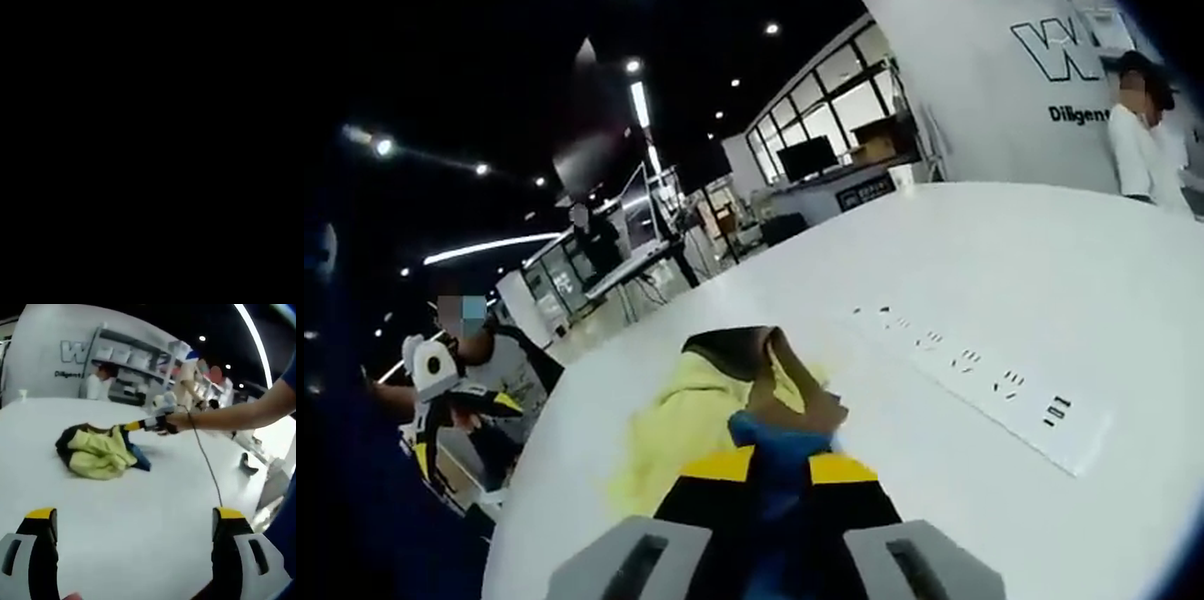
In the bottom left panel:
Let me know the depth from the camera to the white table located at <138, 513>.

approximately 0.238 metres

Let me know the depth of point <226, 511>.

approximately 0.094 metres

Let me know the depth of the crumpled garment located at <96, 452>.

approximately 0.304 metres

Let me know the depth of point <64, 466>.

approximately 0.270 metres

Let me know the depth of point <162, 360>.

approximately 2.653 metres

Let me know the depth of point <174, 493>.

approximately 0.327 metres

